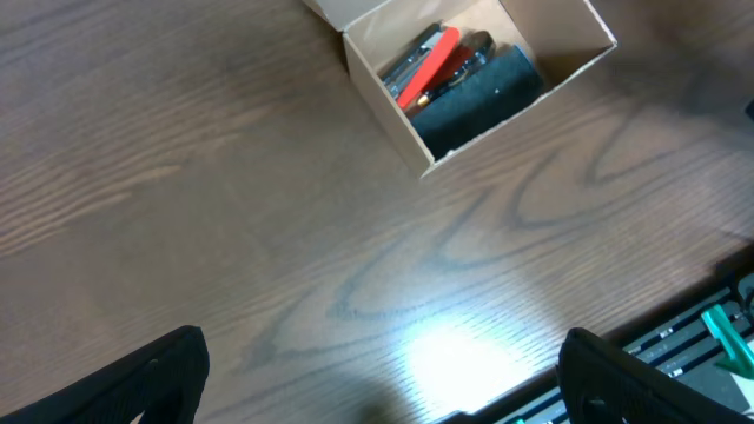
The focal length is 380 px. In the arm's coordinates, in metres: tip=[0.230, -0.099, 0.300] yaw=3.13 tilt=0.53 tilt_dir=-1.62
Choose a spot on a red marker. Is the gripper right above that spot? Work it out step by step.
Red marker: at (443, 48)
Spot straight below the gripper: (371, 266)
Gap right in the image ≈ 0.072 m
Gap up in the image ≈ 0.226 m
Image right, in the arm's axes = (cos(yaw), sin(yaw)) = (cos(3.13), sin(3.13)) = (-1.000, 0.012)
Image up, in the arm's axes = (-sin(yaw), cos(yaw)) = (-0.012, -1.000)
Move = gap right · image right + gap up · image up = 0.072 · (-1.000, 0.012) + 0.226 · (-0.012, -1.000) = (-0.075, -0.225) m
Goal = tip + move = (0.230, -0.099) + (-0.075, -0.225) = (0.155, -0.324) m
Length of the move = √((-0.075)² + (-0.225)²) = 0.237 m
Lined up (within 0.02 m)? 0.237 ≥ 0.02, so no
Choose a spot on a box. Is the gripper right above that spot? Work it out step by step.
Box: at (556, 28)
Spot straight below the gripper: (371, 266)
Gap right in the image ≈ 0.175 m
Gap up in the image ≈ 0.232 m
Image right, in the arm's axes = (cos(yaw), sin(yaw)) = (cos(3.13), sin(3.13)) = (-1.000, 0.012)
Image up, in the arm's axes = (-sin(yaw), cos(yaw)) = (-0.012, -1.000)
Move = gap right · image right + gap up · image up = 0.175 · (-1.000, 0.012) + 0.232 · (-0.012, -1.000) = (-0.178, -0.230) m
Goal = tip + move = (0.230, -0.099) + (-0.178, -0.230) = (0.052, -0.329) m
Length of the move = √((-0.178)² + (-0.230)²) = 0.291 m
Lined up (within 0.02 m)? 0.291 ≥ 0.02, so no
